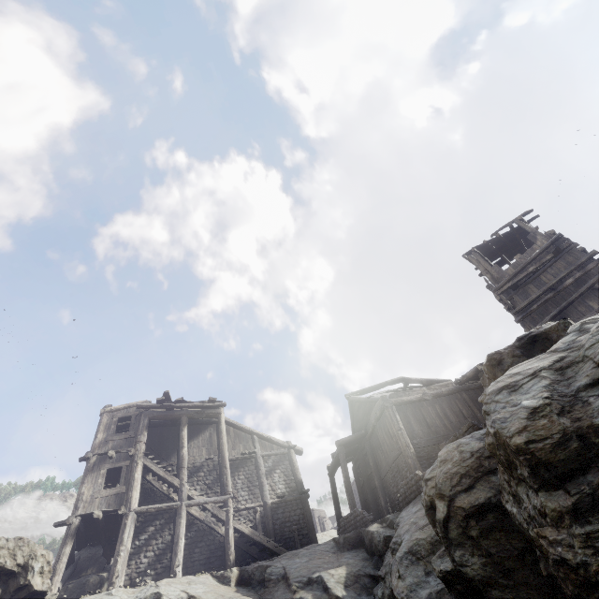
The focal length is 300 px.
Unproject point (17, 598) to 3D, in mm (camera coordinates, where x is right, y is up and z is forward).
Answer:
(-8597, -9111, 9125)

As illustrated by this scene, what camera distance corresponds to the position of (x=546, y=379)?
3971 millimetres

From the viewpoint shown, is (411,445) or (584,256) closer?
(584,256)

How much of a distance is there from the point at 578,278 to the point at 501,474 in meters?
11.3

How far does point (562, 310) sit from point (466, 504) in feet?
34.7

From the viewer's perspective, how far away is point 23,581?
30.4 ft

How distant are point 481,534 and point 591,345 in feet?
11.5

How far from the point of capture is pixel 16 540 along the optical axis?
9.73 meters

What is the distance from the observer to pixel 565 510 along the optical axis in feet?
9.65

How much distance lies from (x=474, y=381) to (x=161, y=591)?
732 inches

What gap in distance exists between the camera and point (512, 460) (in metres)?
3.89

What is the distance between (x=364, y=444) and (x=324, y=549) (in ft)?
26.0

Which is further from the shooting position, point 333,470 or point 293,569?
point 333,470

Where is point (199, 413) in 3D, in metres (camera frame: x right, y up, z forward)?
(-6.34, -7.24, 19.06)

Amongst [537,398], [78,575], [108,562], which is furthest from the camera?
[108,562]

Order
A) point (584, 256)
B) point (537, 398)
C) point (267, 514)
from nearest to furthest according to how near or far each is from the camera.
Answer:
point (537, 398)
point (584, 256)
point (267, 514)

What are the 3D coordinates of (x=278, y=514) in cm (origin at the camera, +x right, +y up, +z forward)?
(-127, -1295, 1806)

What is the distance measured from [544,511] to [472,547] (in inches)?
100

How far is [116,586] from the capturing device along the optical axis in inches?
484

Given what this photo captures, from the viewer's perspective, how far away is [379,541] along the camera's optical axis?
11.6m

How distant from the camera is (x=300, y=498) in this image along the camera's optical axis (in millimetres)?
19062

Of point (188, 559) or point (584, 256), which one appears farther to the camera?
point (188, 559)

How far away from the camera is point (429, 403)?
57.8 ft
